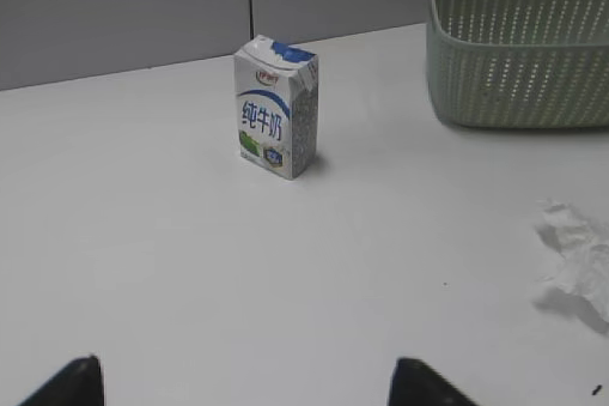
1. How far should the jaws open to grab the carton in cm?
~6.9 centimeters
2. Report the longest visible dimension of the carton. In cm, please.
~10.7 centimeters
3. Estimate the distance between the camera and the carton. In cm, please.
~46.9 centimeters
